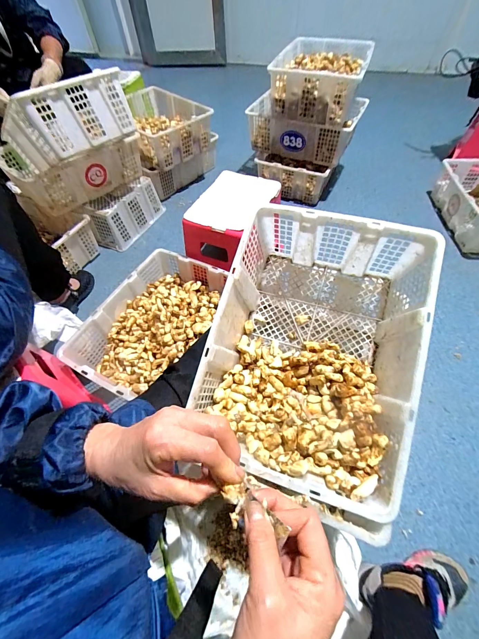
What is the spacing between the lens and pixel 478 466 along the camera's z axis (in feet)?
2.262

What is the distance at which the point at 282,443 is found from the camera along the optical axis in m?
0.466

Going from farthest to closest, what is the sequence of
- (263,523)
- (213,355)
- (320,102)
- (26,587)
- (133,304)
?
(320,102) → (133,304) → (213,355) → (263,523) → (26,587)

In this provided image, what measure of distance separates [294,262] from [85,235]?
82.1cm

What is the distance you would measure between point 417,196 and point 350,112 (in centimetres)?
48.9

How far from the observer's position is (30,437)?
0.797 ft

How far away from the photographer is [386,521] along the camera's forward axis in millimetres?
387

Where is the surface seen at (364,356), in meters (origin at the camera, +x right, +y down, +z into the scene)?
(0.271, 0.081, 0.593)

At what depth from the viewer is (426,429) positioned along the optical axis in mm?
737

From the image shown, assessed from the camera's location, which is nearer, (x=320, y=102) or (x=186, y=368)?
(x=186, y=368)

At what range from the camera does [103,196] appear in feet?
3.475

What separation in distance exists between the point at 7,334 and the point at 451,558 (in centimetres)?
101.2

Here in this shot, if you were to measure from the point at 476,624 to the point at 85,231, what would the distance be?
149.0 centimetres

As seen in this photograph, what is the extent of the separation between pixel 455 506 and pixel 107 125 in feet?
4.563

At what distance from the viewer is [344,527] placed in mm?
392

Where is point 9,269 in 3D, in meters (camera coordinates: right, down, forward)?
(-0.462, -0.100, 0.547)

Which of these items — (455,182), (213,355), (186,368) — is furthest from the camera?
(455,182)

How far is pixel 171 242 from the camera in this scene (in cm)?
119.4

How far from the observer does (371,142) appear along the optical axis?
1494 millimetres

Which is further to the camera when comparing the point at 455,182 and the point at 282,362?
the point at 455,182

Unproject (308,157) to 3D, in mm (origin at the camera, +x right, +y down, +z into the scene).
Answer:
(294, -693, 1168)

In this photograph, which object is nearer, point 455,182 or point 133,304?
point 133,304

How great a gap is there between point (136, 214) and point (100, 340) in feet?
1.890
